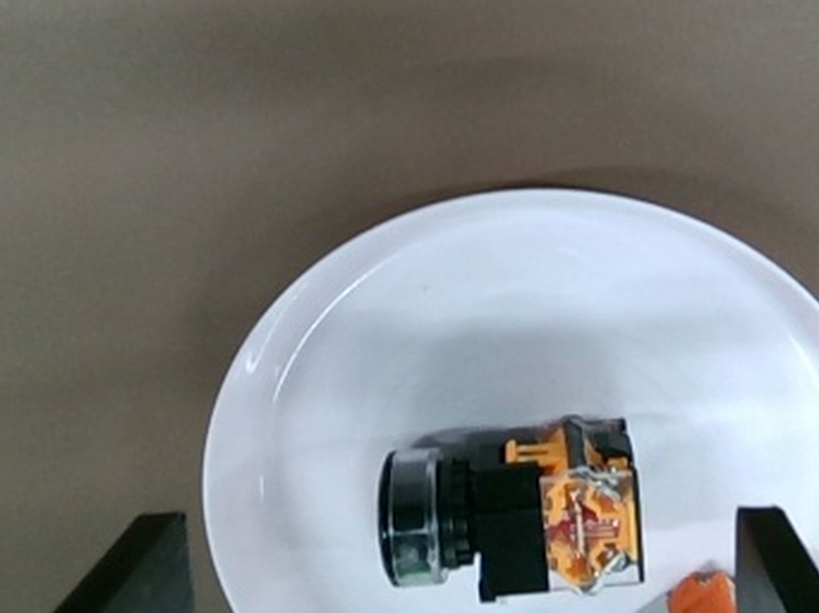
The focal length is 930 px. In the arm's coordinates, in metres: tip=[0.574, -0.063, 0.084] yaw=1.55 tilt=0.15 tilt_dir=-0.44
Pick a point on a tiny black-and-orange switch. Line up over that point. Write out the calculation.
Tiny black-and-orange switch: pixel (511, 516)
Where the gripper would land: (500, 318)
Gap right in the image ≈ 0.004 m
Gap up in the image ≈ -0.045 m
Image right, in the arm's axes = (cos(yaw), sin(yaw)) = (cos(1.55), sin(1.55)) = (0.021, 1.000)
Image up, in the arm's axes = (-sin(yaw), cos(yaw)) = (-1.000, 0.021)
Move = gap right * image right + gap up * image up = 0.004 * (0.021, 1.000) + (-0.045) * (-1.000, 0.021) = (0.045, 0.003) m
Goal = tip + move = (0.574, -0.063) + (0.045, 0.003) = (0.619, -0.060) m
Length of the move = sqrt(0.045^2 + 0.003^2) = 0.045 m
Already lined up (within 0.02 m)? 0.045 >= 0.02, so no
